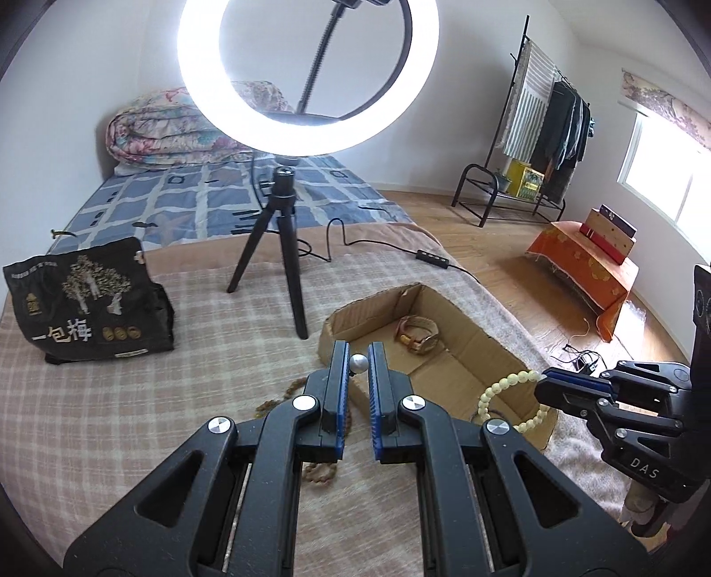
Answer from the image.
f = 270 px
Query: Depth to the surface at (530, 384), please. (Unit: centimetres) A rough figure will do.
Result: Looks like 27 cm.
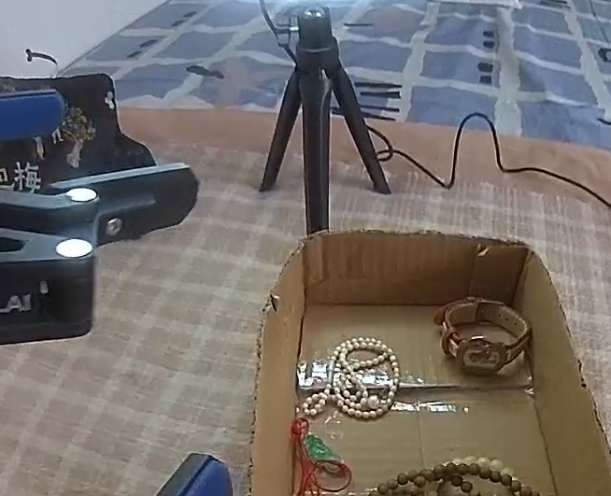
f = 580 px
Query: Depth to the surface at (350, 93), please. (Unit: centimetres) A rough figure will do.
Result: Looks like 45 cm.
